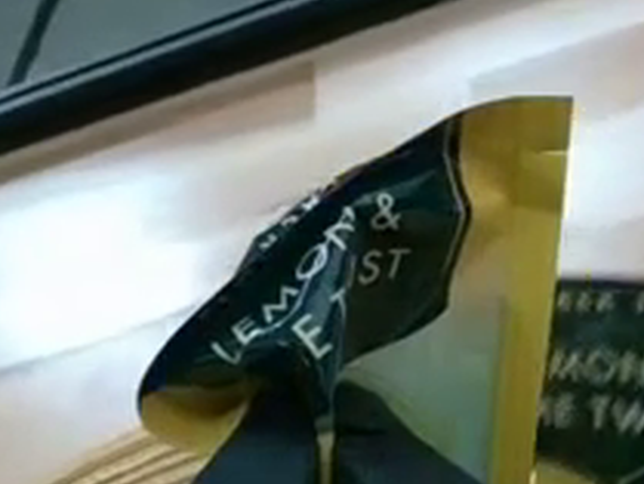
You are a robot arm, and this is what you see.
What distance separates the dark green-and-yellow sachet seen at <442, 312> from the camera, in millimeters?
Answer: 112
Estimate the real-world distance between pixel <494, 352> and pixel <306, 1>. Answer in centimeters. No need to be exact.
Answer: 30
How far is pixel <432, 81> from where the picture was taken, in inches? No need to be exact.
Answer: 14
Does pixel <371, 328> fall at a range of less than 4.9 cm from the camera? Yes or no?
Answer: no
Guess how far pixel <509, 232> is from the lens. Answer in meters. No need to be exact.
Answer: 0.11
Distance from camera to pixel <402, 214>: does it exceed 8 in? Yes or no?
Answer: no
